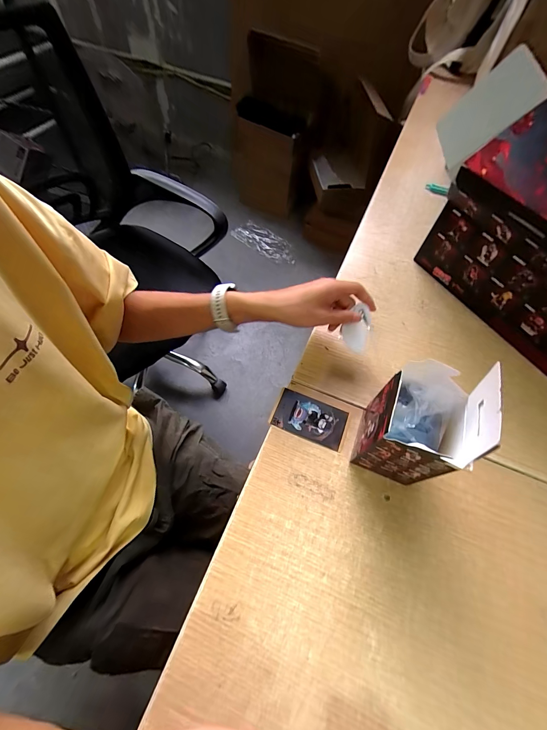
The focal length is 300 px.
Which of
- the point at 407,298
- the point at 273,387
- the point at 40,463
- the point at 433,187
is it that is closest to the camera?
the point at 40,463

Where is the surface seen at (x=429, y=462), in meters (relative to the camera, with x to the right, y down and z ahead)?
(0.149, 0.093, 0.284)

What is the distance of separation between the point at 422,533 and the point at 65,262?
0.49 meters

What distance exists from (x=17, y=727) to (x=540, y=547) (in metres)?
0.53

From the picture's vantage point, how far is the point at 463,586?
1.071 feet

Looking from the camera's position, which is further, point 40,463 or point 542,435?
point 542,435

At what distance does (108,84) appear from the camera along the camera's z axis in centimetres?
123.0

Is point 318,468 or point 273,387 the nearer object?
point 318,468

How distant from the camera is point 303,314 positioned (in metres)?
0.39

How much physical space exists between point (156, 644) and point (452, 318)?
25.93 inches

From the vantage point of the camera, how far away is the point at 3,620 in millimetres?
269

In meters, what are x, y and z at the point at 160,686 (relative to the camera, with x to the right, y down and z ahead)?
(-0.106, 0.301, 0.280)

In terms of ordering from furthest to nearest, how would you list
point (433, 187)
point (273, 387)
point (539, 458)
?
1. point (273, 387)
2. point (433, 187)
3. point (539, 458)

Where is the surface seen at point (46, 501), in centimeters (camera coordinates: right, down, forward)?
(-24.0, 14.4, 31.6)

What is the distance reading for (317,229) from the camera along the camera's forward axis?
153.2 cm

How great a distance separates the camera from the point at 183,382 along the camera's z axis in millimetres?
1217

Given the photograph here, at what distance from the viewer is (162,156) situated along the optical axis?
149.0 cm

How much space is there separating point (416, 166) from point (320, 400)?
61.3 cm

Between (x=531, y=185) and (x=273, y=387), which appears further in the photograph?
(x=273, y=387)

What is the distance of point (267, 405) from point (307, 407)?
78.8 centimetres

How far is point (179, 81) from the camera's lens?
1.40 metres

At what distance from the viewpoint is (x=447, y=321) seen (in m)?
0.49

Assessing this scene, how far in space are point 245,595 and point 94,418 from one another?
0.867ft
